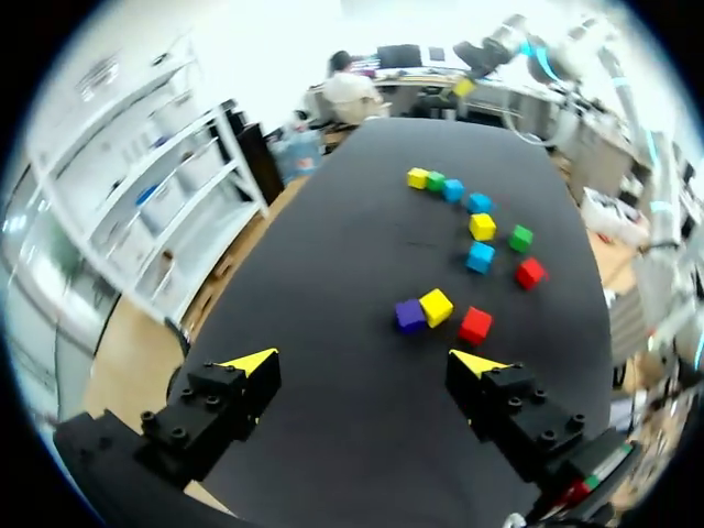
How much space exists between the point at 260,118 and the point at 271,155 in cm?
59.9

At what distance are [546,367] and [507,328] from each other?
83 mm

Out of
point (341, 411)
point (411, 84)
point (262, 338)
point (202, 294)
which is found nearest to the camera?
point (341, 411)

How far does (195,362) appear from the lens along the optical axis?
29.2 centimetres

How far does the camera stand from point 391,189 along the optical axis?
470mm

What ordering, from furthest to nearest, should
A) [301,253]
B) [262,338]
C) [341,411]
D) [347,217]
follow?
[347,217]
[301,253]
[262,338]
[341,411]

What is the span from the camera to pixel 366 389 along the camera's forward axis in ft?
0.807

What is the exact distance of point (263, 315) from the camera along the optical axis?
331mm

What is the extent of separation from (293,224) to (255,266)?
0.116m

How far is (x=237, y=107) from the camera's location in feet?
4.929

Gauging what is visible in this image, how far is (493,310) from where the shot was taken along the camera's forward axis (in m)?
0.276

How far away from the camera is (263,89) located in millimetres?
1648

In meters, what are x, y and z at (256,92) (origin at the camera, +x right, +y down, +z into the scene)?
(-1.040, -1.738, 1.609)

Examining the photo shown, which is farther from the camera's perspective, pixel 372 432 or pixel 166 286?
pixel 166 286

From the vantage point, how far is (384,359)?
0.266 m

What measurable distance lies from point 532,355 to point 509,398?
240 millimetres

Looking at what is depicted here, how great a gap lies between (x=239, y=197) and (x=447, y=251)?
1862 millimetres

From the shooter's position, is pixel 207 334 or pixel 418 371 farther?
pixel 207 334

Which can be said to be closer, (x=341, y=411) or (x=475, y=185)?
(x=341, y=411)

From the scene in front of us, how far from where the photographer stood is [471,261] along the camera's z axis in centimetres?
31.0

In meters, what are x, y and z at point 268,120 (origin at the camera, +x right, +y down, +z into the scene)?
(-0.965, -1.537, 1.889)

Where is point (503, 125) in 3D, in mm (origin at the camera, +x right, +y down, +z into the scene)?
(1608, -1639, 1904)

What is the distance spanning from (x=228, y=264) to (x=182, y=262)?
1.472 feet
